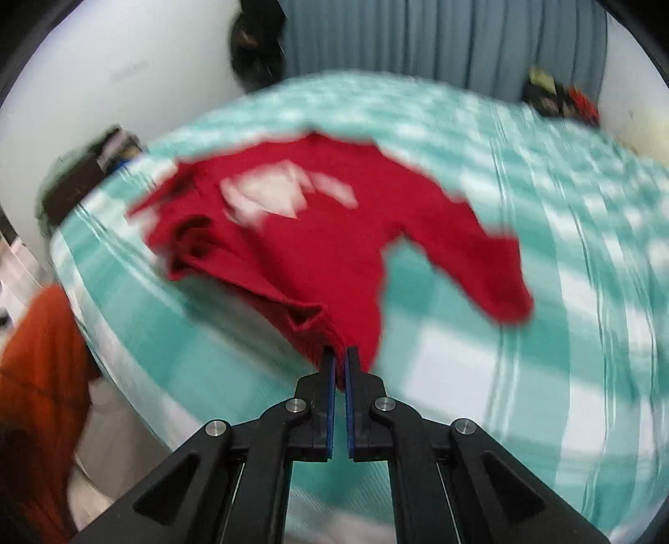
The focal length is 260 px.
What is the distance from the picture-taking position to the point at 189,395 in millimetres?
168

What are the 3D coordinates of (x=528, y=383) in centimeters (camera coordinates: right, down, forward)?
(16.9, 8.4, 16.5)

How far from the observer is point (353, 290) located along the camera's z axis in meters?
0.20

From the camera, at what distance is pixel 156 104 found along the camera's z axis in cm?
123.8

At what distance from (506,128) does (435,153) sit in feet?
1.83

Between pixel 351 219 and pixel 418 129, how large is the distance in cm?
43.5

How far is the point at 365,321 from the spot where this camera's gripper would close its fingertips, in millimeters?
59

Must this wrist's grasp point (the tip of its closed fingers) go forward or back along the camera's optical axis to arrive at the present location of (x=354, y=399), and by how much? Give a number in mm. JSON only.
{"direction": "back", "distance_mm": 47}

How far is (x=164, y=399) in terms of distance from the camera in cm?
16.7

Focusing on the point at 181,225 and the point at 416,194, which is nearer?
the point at 181,225

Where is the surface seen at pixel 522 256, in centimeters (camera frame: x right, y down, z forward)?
(23.5, -3.8, 25.9)

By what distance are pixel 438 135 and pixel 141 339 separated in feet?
2.22

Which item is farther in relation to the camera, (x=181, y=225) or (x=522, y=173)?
(x=522, y=173)

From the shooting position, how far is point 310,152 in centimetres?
37.0

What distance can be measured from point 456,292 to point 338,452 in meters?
0.18

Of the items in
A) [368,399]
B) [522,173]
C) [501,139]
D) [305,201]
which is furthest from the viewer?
[501,139]

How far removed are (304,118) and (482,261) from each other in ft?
1.89

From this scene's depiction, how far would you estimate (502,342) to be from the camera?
191 mm

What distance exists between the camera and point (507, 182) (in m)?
0.38

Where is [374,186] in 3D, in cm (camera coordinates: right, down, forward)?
(4.8, -12.7, 30.4)

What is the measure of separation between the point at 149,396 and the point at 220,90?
267.5cm

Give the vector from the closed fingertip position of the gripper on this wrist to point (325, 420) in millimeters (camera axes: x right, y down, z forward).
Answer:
(-5, 6, -55)

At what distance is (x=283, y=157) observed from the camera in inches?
14.51

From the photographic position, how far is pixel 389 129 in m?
0.49

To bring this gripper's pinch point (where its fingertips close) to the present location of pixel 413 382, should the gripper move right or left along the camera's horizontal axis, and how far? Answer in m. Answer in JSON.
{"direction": "right", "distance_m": 0.058}

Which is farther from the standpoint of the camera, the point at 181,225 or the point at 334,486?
the point at 181,225

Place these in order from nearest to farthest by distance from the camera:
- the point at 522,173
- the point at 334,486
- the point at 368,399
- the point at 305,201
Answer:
the point at 368,399 < the point at 334,486 < the point at 305,201 < the point at 522,173
